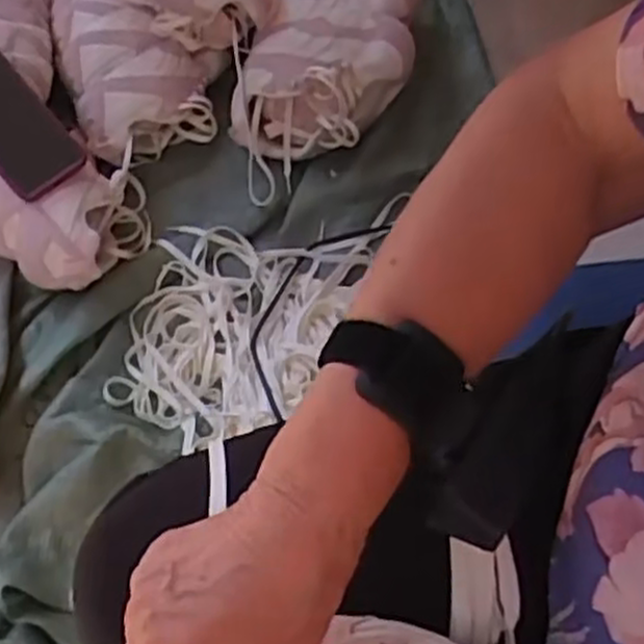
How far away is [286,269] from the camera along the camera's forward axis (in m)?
0.900

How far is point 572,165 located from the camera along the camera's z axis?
0.316 m

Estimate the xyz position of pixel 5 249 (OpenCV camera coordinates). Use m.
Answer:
(-0.332, -0.077, 0.848)

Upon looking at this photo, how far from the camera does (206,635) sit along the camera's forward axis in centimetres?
29.1

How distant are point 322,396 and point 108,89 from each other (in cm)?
68.3

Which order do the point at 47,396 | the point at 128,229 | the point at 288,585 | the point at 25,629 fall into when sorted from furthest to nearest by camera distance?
the point at 128,229, the point at 47,396, the point at 25,629, the point at 288,585

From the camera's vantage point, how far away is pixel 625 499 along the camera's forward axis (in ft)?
1.141

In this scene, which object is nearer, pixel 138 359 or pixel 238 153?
pixel 138 359

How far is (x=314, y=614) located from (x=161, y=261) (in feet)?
2.072

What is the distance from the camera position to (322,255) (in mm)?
898

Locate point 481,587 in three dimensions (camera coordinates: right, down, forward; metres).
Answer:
(0.075, 0.125, 0.397)

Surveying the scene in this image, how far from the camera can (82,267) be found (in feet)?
2.683

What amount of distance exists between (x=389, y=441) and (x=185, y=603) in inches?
3.69

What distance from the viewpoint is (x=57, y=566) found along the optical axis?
0.733 m

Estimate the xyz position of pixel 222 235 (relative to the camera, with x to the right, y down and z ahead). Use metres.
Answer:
(-0.112, -0.097, 0.912)

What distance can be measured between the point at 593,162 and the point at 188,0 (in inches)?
26.79

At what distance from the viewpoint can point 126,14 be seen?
928 millimetres

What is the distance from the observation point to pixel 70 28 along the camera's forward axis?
93.2cm

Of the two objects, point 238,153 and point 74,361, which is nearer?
point 74,361

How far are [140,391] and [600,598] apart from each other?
1.820 feet

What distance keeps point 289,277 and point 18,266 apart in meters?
0.288

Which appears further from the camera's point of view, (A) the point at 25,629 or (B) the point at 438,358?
(A) the point at 25,629

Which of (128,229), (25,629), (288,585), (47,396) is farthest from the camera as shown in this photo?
(128,229)
